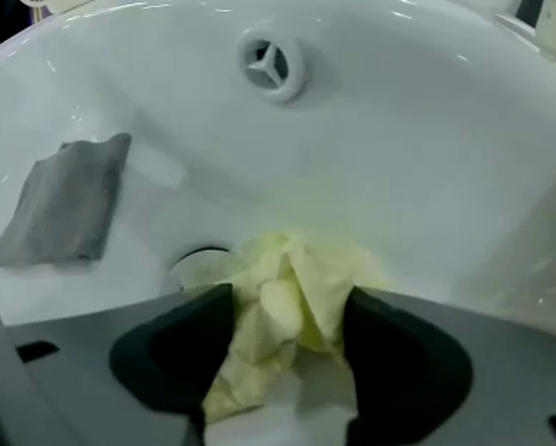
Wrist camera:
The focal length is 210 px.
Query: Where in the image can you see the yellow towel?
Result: (302,265)
